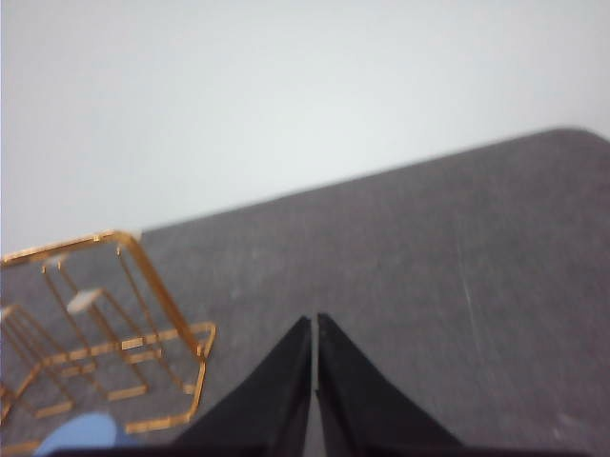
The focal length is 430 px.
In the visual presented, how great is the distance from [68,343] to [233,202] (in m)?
0.353

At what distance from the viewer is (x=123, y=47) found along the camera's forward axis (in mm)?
668

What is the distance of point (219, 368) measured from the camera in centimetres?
44.1

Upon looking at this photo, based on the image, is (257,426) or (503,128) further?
(503,128)

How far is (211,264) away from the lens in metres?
0.630

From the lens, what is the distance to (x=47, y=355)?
540mm

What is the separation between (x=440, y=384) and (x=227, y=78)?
550 mm

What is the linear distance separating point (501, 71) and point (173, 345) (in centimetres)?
61.8

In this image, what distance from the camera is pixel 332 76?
685 mm

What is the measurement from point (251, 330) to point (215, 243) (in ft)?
0.789

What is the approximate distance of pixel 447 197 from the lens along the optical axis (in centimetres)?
61.7

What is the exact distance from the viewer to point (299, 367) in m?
0.093

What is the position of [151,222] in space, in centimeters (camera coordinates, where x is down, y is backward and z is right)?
(-1.0, -81.9, -30.7)

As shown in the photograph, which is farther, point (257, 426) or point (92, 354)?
point (92, 354)

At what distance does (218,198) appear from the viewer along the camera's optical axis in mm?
793

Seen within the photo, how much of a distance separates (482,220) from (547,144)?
23.9cm

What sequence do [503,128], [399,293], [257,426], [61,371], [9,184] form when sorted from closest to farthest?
[257,426]
[399,293]
[61,371]
[503,128]
[9,184]

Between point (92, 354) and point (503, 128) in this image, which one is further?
point (503, 128)

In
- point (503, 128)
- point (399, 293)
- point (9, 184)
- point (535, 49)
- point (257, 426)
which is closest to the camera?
point (257, 426)

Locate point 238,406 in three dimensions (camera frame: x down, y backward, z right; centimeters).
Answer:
(3.2, -7.8, -1.3)

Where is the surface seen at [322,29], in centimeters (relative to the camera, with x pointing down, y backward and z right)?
(-29.8, -65.3, 1.4)

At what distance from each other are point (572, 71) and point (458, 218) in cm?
33.4

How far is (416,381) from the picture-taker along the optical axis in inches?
14.45
